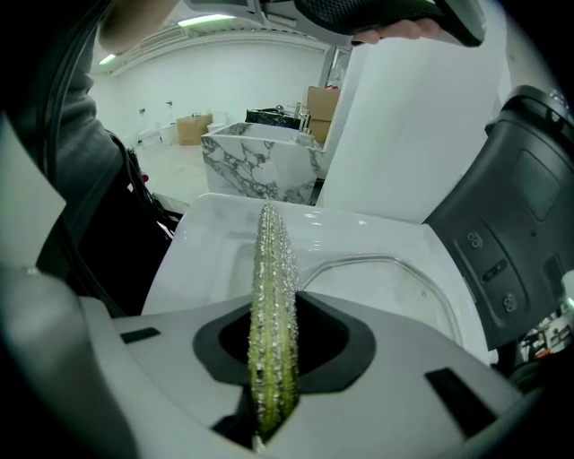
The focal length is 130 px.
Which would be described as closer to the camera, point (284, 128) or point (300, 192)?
point (300, 192)

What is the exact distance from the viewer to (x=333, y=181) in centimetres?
37.6

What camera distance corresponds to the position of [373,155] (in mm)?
210

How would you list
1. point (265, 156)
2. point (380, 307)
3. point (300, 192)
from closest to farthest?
point (380, 307)
point (265, 156)
point (300, 192)

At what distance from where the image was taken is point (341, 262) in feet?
0.57

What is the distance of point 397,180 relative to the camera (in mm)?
212

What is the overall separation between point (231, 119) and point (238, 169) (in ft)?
12.83

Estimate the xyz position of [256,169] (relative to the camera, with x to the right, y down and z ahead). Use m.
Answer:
(-0.123, -0.224, 0.509)

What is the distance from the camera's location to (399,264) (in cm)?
17.6

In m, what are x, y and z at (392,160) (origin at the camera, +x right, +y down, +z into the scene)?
(0.185, -0.116, 0.188)

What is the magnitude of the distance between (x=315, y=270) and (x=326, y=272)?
0.01m

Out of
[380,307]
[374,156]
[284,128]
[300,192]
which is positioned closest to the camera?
[380,307]

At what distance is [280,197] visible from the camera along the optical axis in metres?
0.61

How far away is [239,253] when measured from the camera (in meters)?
0.17

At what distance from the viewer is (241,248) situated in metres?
0.17

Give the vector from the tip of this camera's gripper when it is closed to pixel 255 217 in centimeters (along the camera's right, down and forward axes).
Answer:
(-3.8, -6.5, 8.3)

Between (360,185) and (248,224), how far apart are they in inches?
9.02

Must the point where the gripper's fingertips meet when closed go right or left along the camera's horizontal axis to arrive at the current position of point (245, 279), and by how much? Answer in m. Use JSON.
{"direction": "left", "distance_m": 0.041}

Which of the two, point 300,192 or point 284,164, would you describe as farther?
point 300,192

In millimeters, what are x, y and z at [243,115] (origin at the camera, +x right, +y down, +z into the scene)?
(-1156, -2958, 2918)

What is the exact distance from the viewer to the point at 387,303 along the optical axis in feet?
0.47

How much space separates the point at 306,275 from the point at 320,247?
0.147 ft

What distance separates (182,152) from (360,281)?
3698 mm

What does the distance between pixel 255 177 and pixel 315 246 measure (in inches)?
17.84

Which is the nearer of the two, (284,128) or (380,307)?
(380,307)

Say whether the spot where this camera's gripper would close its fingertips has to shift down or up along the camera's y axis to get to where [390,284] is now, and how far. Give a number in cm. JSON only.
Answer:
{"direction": "down", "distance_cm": 3.2}

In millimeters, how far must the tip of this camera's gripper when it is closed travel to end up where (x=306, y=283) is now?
58
